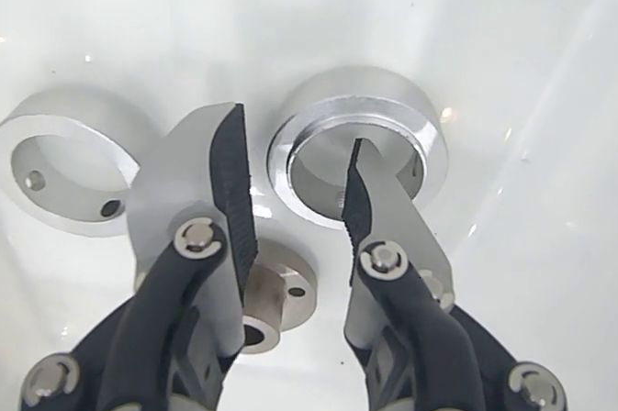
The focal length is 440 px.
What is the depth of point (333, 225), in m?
0.138
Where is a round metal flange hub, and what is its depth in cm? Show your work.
Location: (340, 105)
Edge pixels: (267, 167), (438, 121)
Span in pixels = √((438 − 267)² + (167 − 121)²) = 177 px
True span ≈ 4.9 cm
Depth = focal length × true span / span in pixels = 440 × 4.9 / 177 = 12.2 cm
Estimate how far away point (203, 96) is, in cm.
12.7
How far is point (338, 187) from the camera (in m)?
0.144
